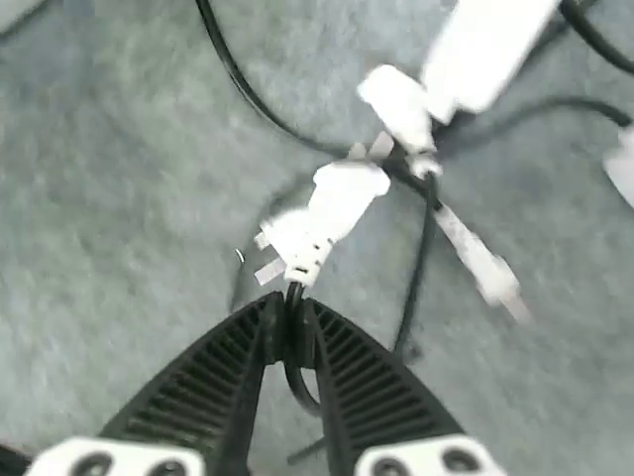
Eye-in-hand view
> Estimate the depth separation of the point at (416, 303) relative to the point at (221, 72).
3.3 cm
> How far from the point at (580, 225) is the point at (212, 229)?
15.0 cm
> At what distance from the camera does the point at (112, 253) appear?
17.3 cm
